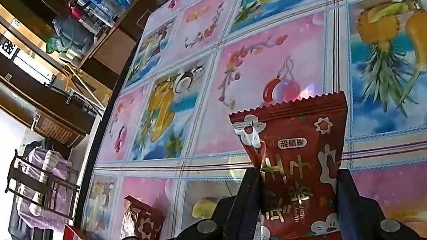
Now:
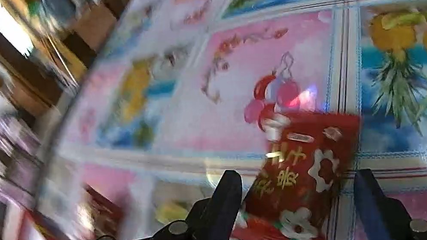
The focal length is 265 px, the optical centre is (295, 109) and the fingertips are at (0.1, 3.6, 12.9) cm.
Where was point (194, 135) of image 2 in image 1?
[217, 139]
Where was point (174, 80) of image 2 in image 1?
[195, 94]
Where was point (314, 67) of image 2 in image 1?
[311, 67]
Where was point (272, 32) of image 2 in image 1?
[274, 40]
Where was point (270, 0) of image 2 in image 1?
[270, 9]
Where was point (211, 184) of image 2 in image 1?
[235, 180]
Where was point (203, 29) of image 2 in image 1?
[214, 44]
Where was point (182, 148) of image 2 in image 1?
[208, 152]
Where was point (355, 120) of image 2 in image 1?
[344, 110]
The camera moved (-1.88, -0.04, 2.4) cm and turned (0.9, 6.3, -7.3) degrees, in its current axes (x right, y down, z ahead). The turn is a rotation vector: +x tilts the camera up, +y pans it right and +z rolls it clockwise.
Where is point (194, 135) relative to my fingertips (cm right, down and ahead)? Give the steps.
Same point in image 1: (217, 139)
Lens distortion: too large to triangulate
Estimated depth: about 18.4 cm
Right of the camera: about -7.4 cm
Down from the camera: about 1.9 cm
Offset = (right, down, depth) - fingertips = (-7.4, 1.9, 18.4) - (0.1, 3.6, 12.9) = (-7.5, -1.7, 5.5) cm
Between the fingers? no
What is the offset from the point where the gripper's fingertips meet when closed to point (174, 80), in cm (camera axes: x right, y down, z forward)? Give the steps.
Same point in image 1: (195, 94)
Lens distortion: too large to triangulate
Estimated depth: about 23.2 cm
Right of the camera: about -11.5 cm
Down from the camera: about -2.7 cm
Offset = (right, down, depth) - fingertips = (-11.5, -2.7, 23.2) - (0.1, 3.6, 12.9) = (-11.6, -6.3, 10.3) cm
Between the fingers? no
